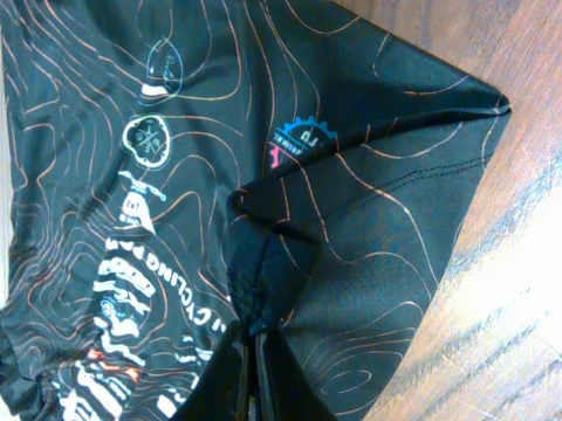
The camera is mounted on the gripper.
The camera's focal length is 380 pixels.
Figure out whether the surface at 177,177 or the surface at 193,365 is nearer the camera.
Answer:
the surface at 177,177
What depth would a depth sensor at the camera report for the surface at 486,222, in centimetres?
Answer:
17.7 centimetres
What's the depth to the surface at 128,390, in centimetres?
Answer:
37.1 centimetres
Which one's nearer, the surface at 118,34 or the surface at 64,173?
Answer:
the surface at 118,34
Find the distance between the surface at 128,390 and the surface at 486,222. Report lengths in centimetres.
Answer:
35.9 centimetres
Given 13 centimetres, is the surface at 55,68 nearer the camera than that? Yes or no?
Answer:
no
How much is the distance from the surface at 64,173 to the surface at 118,34, in centimetres?
Answer:
14.2 centimetres
Give the 3D distance separating the surface at 55,68 and the surface at 193,365. Report lengths in centimetres.
Answer:
26.5 centimetres
